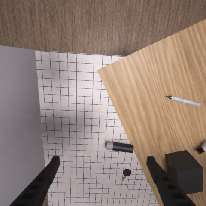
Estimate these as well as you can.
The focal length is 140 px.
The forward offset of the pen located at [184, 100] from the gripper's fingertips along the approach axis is 0.212 meters.
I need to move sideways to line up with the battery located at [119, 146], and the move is 0.040 meters right.
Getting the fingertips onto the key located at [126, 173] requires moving 0.064 meters right, 0.228 meters down and 0.219 meters forward.
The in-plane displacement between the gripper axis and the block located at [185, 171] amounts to 0.190 meters right and 0.166 meters down.
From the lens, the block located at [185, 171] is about 0.324 meters away.
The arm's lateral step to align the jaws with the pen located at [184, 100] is 0.190 meters right.
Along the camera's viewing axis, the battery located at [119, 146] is 0.350 meters out.
